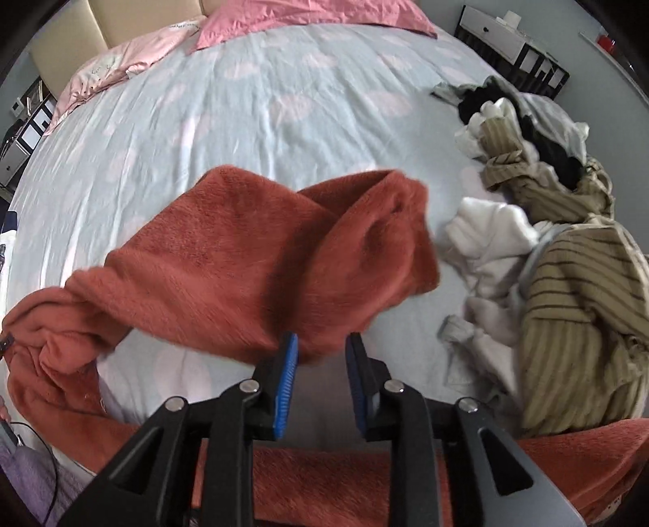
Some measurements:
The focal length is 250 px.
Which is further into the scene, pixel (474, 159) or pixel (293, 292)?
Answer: pixel (474, 159)
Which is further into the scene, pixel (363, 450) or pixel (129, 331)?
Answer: pixel (129, 331)
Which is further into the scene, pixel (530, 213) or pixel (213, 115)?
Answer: pixel (213, 115)
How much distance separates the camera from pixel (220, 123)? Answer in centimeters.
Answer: 29.1cm
